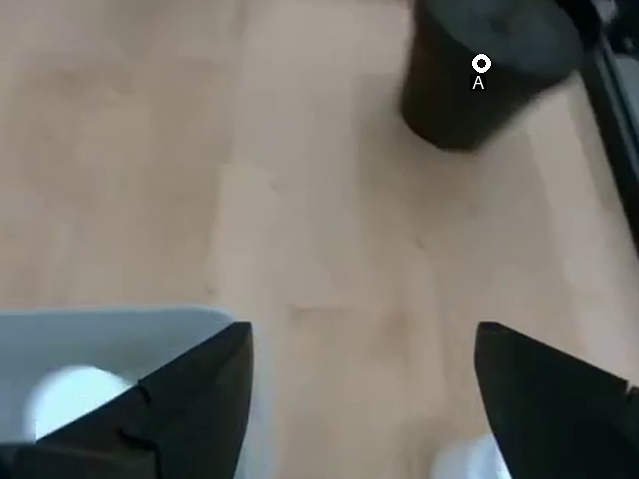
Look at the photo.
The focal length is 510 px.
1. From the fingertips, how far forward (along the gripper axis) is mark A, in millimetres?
215 mm
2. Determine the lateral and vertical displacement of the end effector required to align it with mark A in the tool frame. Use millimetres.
right 85 mm, then up 57 mm
